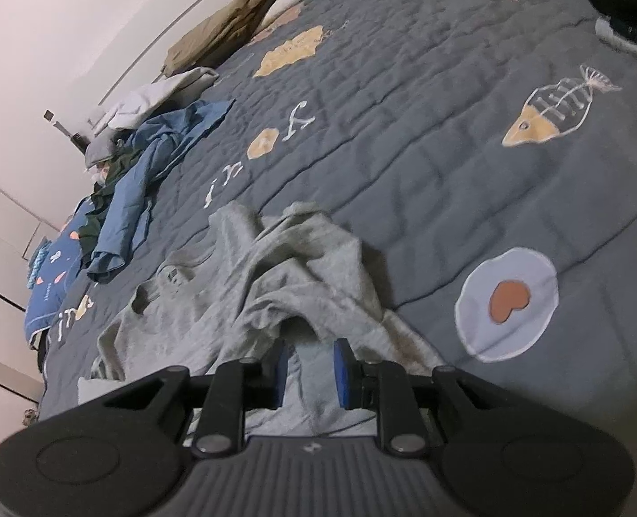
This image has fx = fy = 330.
Input: Estimate the camera's range to point <456, 296>.
A) 393 millimeters
B) 822 millimeters
C) 188 millimeters
D) 90 millimeters
Output: C
Input: I'm trying to tell which is farther from the camera, the bedspread @ <404, 148> or point <485, 160>.
A) point <485, 160>
B) the bedspread @ <404, 148>
Output: B
Input: What's nearer the camera in this picture, point <553, 283> or point <297, 13>?
A) point <553, 283>
B) point <297, 13>
Output: A
Input: Is the brown pillow @ <225, 28> nearer than 700 millimeters to the camera or not?
A) No
B) Yes
Output: A
Input: How far is it from the bedspread @ <404, 148> over to point <553, 283>?
A) 180 millimeters
B) 82 millimeters
Output: A
Input: Is the gap between the camera and point <583, 329> smaller than 66 millimeters?
A) No
B) Yes
Output: A
Input: Along the viewing direction, how far away is point <63, 102>?
A) 1358 millimeters
B) 340 millimeters
C) 170 millimeters
D) 680 millimeters
Output: A
